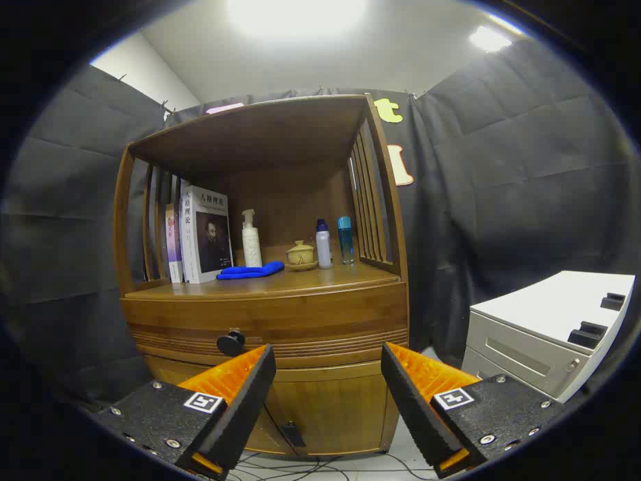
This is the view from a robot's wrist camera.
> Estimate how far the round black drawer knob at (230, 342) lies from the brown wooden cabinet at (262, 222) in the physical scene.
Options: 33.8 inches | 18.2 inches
18.2 inches
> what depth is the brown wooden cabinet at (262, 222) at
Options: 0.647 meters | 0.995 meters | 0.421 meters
0.647 meters
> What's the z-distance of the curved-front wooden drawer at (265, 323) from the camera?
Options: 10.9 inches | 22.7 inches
10.9 inches
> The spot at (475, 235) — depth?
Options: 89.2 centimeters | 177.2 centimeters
89.2 centimeters
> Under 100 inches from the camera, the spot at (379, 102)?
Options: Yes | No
Yes
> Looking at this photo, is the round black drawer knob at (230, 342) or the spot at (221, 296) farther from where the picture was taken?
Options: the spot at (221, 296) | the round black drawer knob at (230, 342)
the spot at (221, 296)
